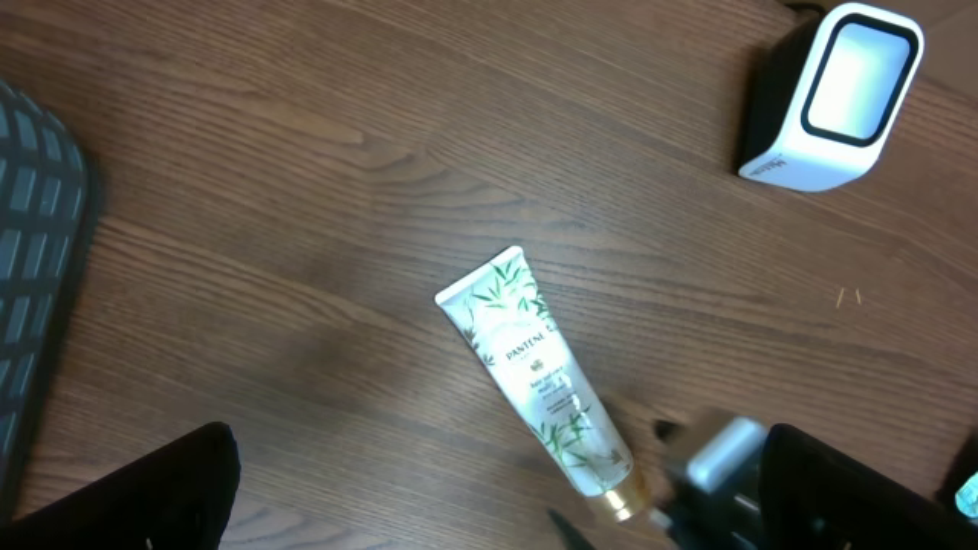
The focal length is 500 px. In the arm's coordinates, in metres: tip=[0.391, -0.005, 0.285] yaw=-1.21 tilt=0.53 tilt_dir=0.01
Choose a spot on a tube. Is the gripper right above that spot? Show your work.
Tube: pixel (494, 304)
Going straight down, the gripper lands at: (414, 334)
Error right in the picture ≈ 0.058 m
Error up in the picture ≈ 0.023 m
Picture right, in the arm's axes = (cos(yaw), sin(yaw)) = (cos(-1.21), sin(-1.21)) = (0.353, -0.936)
Picture up, in the arm's axes = (-sin(yaw), cos(yaw)) = (0.936, 0.353)
Move = error right · picture right + error up · picture up = 0.058 · (0.353, -0.936) + 0.023 · (0.936, 0.353) = (0.042, -0.046) m
Target = tip + move = (0.391, -0.005) + (0.042, -0.046) = (0.433, -0.051) m
Distance to move = √(0.042² + (-0.046)²) = 0.062 m
Lined up (within 0.02 m)? 0.062 ≥ 0.02, so no
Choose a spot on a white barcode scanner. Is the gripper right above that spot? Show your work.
White barcode scanner: pixel (836, 71)
Going straight down, the gripper lands at: (414, 334)
Error right in the picture ≈ 0.298 m
Error up in the picture ≈ 0.195 m
Picture right, in the arm's axes = (cos(yaw), sin(yaw)) = (cos(-1.21), sin(-1.21)) = (0.353, -0.936)
Picture up, in the arm's axes = (-sin(yaw), cos(yaw)) = (0.936, 0.353)
Move = error right · picture right + error up · picture up = 0.298 · (0.353, -0.936) + 0.195 · (0.936, 0.353) = (0.288, -0.210) m
Target = tip + move = (0.391, -0.005) + (0.288, -0.210) = (0.679, -0.215) m
Distance to move = √(0.288² + (-0.210)²) = 0.356 m
Lined up (within 0.02 m)? 0.356 ≥ 0.02, so no
